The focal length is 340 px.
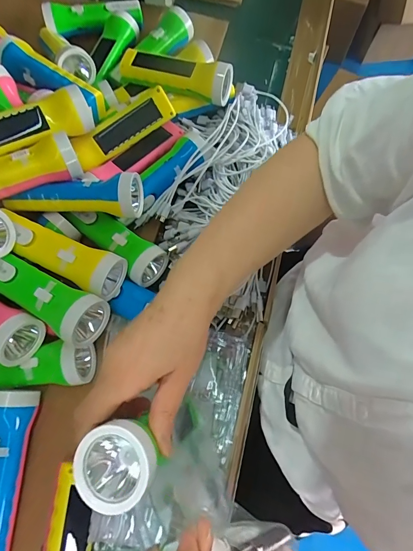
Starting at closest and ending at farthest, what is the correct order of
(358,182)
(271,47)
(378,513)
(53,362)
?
(378,513) < (358,182) < (53,362) < (271,47)

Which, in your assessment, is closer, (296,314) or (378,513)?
(378,513)

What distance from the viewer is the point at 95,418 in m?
0.246

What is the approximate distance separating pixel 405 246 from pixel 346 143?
102 mm

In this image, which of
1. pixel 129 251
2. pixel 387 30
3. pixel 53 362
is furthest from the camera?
pixel 387 30

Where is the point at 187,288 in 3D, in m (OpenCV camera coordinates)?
(-0.016, 0.010, 0.279)

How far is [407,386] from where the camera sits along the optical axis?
0.739 ft

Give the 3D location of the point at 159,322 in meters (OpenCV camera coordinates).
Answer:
(-0.037, 0.037, 0.269)

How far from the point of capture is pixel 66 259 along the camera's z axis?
37.6 cm

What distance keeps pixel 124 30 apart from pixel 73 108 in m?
0.258

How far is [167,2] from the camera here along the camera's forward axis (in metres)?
0.635

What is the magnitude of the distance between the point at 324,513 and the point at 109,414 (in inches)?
13.44

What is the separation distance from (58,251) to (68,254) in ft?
0.040

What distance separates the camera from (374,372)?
9.71 inches

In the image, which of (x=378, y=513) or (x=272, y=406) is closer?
(x=378, y=513)

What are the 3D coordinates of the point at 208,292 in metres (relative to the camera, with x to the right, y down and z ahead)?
(0.001, 0.014, 0.284)

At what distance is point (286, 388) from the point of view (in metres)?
0.423

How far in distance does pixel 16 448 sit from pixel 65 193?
0.278 meters

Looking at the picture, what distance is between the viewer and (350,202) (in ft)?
1.031

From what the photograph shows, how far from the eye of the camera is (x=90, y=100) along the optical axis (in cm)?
44.7

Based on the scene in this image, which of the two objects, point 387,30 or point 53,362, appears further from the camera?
point 387,30

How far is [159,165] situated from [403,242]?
319 mm

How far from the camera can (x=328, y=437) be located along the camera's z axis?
1.015ft
